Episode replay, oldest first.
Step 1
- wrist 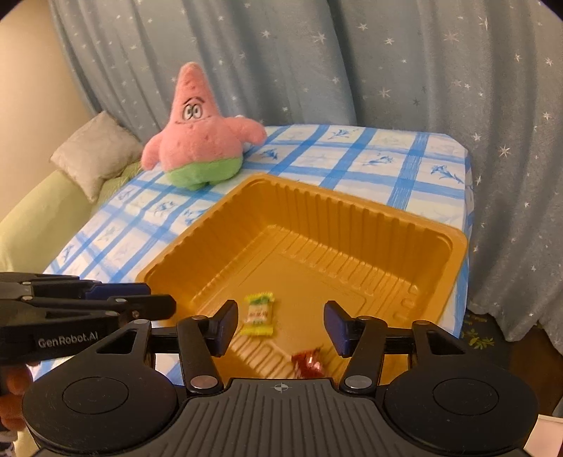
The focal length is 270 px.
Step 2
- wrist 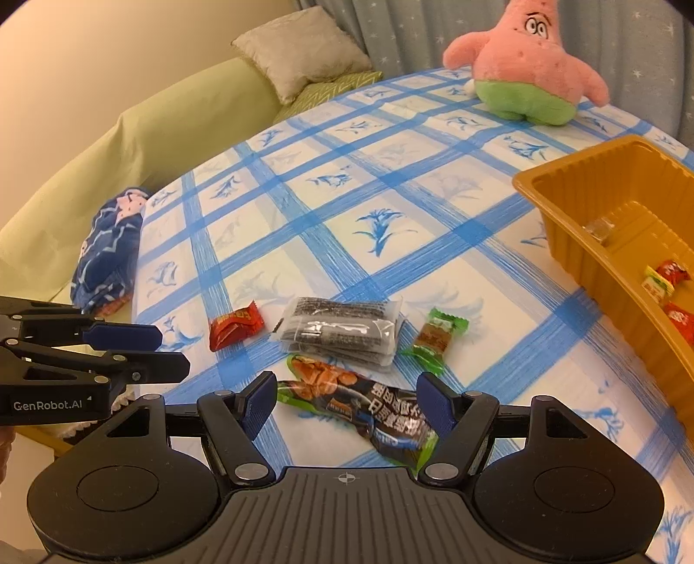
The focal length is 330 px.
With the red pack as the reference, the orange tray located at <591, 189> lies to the right in the picture.
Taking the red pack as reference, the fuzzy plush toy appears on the right side in the photo.
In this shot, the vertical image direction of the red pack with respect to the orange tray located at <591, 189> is down.
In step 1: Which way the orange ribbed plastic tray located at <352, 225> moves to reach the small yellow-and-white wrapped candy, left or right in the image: left.
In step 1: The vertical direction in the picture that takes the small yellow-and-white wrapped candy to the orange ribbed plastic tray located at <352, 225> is up.
